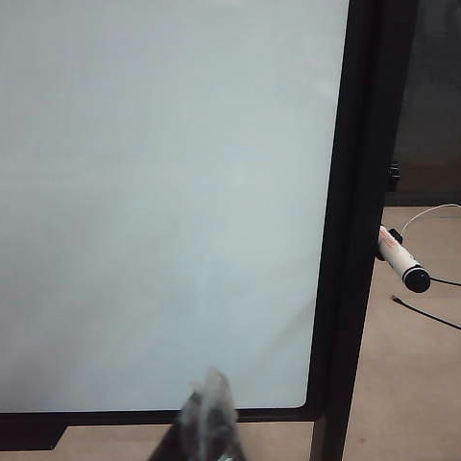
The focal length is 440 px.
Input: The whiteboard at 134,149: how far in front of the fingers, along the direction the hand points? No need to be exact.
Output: Along the tool axis, the whiteboard at 134,149 sits beyond the tool tip by 21 cm.
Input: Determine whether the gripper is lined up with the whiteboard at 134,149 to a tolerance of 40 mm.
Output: No
